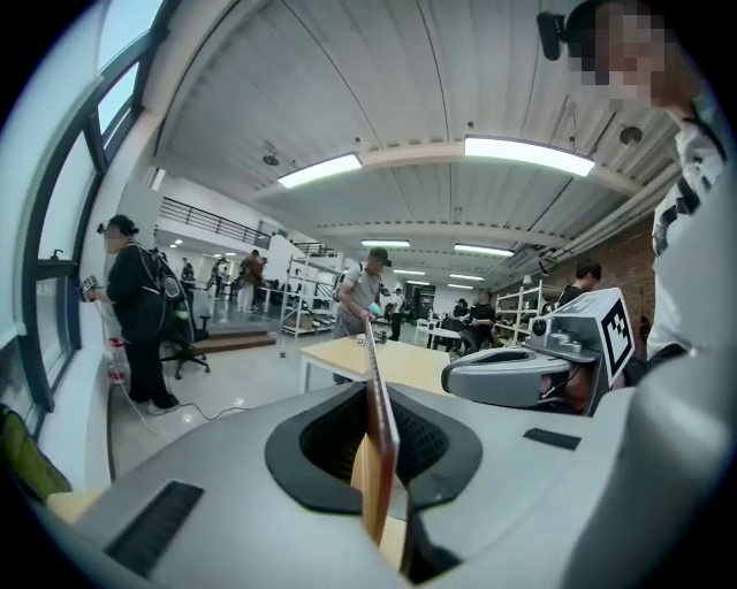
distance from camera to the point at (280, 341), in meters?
Roughly 3.384 meters from the viewpoint.
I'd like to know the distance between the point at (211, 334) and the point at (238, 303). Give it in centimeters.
roughly 211.7 centimeters
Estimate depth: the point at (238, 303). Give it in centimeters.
401.0 centimeters or so.
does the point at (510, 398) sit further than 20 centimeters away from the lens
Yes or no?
no
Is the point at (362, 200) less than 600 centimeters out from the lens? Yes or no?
yes
